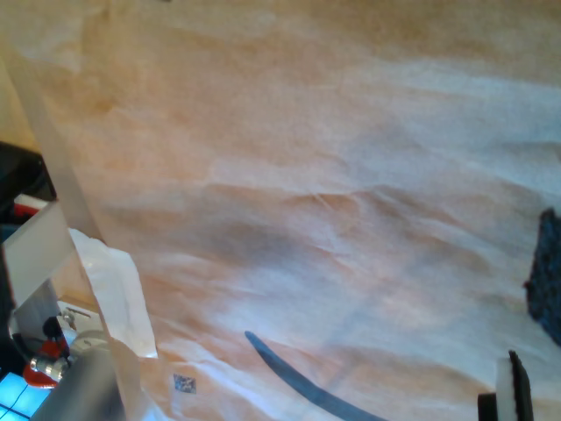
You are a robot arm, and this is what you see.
[request] Which is nearer to us in this shot, the white label seen at (114, 290) or the point at (355, 96)?
[reply] The point at (355, 96)
[request] Which has the lower depth value, the point at (93, 126) or the point at (189, 35)?
[reply] The point at (189, 35)
[request] which one is more distant the point at (25, 81) or the point at (518, 134)
[reply] The point at (25, 81)
